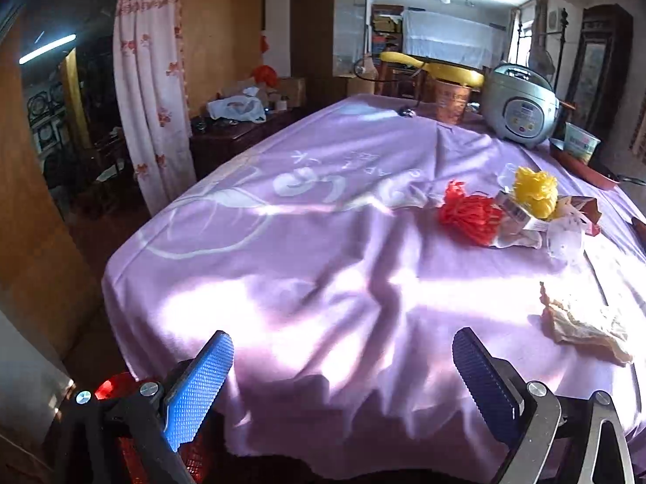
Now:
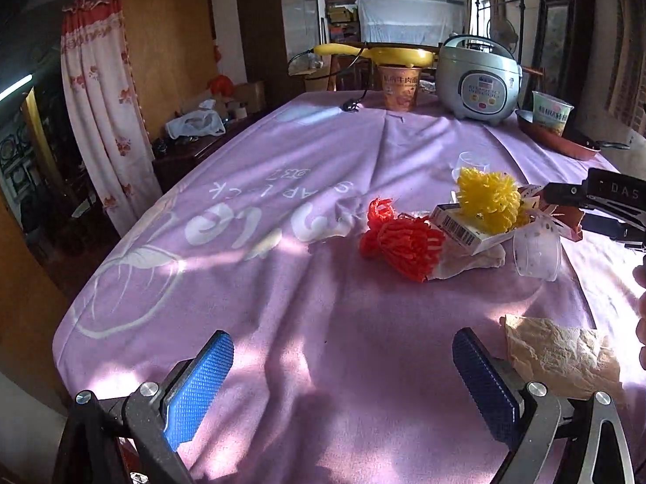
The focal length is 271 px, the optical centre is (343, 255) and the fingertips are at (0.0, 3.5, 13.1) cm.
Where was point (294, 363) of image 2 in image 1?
[400, 285]
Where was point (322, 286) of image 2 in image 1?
[411, 238]
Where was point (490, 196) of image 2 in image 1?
[539, 187]
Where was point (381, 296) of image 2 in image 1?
[456, 252]
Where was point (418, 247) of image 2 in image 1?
[485, 218]
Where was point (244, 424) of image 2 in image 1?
[360, 328]
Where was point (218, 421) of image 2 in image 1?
[332, 328]
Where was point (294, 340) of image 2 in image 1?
[396, 271]
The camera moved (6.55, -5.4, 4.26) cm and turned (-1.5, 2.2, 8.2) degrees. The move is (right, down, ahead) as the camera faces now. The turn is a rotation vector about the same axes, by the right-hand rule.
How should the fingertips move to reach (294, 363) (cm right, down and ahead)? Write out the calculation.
Same point in image 1: (400, 285)
Lens distortion: small
Corrected for the turn = (400, 285) rotated by (1.5, -2.2, -8.2) degrees = (392, 270)
Disparity in x = 392 − 294 = 98 px
Pixels from centre = 392 − 343 = 49 px
Depth = (focal length × move right − pixels from centre × move ahead) ÷ disparity = (271 × 6.55 − 49 × 4.26) ÷ 98 = (1775.05 − 208.74) ÷ 98 = 1566.31 ÷ 98 = 16.0 cm
Right of the camera ≈ -3.1 cm
Down from the camera ≈ 6.9 cm
From the fingertips = (right, down, depth) − fingertips = (-3.1, 6.9, 16.0) − (0.0, 3.5, 13.1) = (-3.1, 3.4, 2.9) cm
Would closing now pinch that exact spot? no
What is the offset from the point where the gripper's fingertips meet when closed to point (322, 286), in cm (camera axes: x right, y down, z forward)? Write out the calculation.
Same point in image 1: (411, 238)
Lens distortion: small
Corrected for the turn = (411, 238) rotated by (1.5, -2.2, -8.2) degrees = (397, 222)
Disparity in x = 397 − 322 = 75 px
Pixels from centre = 397 − 343 = 54 px
Depth = (focal length × move right − pixels from centre × move ahead) ÷ disparity = (271 × 6.55 − 54 × 4.26) ÷ 75 = (1775.05 − 230.04) ÷ 75 = 1545.01 ÷ 75 = 20.6 cm
Right of the camera = (x − centre x) × depth ÷ focal length = (322 − 343) × 20.6 ÷ 271 = -1.6 cm
Down from the camera = (y − centre y) × depth ÷ focal length = (286 − 255) × 20.6 ÷ 271 = 2.4 cm
From the fingertips = (right, down, depth) − fingertips = (-1.6, 2.4, 20.6) − (0.0, 3.5, 13.1) = (-1.6, -1.1, 7.5) cm
Would closing now pinch that exact spot? no
